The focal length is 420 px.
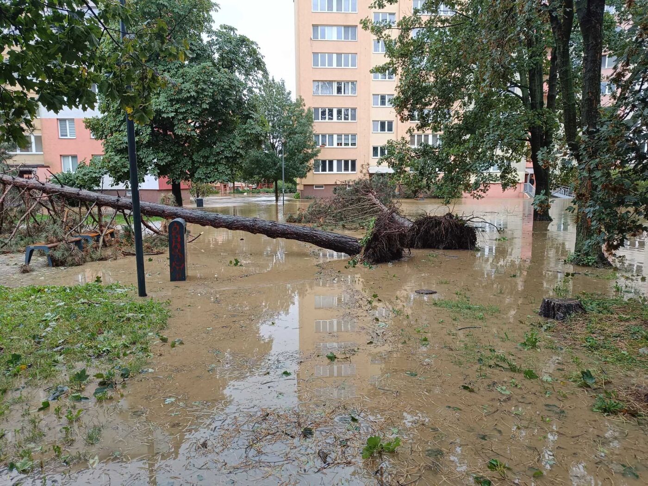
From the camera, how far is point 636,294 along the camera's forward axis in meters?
7.68

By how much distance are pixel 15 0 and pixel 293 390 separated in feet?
13.9

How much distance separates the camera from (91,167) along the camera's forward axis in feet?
69.3

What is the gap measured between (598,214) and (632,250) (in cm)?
920

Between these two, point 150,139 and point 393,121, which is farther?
point 393,121

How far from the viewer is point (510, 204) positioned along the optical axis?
36.0m

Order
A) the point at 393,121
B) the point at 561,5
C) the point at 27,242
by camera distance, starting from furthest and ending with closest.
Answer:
the point at 393,121 → the point at 27,242 → the point at 561,5

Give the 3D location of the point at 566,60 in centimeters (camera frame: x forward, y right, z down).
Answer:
(1080, 619, -464)

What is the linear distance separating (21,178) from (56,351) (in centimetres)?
1068

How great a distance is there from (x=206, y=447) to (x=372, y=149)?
4284 centimetres

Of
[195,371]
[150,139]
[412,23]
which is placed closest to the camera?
[195,371]

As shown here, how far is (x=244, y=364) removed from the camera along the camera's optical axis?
4770mm

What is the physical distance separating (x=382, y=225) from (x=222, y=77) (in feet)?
44.9

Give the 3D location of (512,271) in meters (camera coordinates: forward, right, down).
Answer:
(10.38, 4.62, 0.69)

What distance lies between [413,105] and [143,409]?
16.0 meters

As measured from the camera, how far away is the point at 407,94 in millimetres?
16703

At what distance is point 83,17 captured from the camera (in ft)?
12.5

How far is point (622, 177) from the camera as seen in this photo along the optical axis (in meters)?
5.48

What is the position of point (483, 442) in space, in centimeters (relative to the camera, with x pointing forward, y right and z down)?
(321, 121, 151)

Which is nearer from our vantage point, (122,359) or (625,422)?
(625,422)

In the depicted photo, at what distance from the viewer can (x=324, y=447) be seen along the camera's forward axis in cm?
318

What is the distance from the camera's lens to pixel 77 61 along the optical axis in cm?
396

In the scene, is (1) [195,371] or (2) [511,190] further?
(2) [511,190]
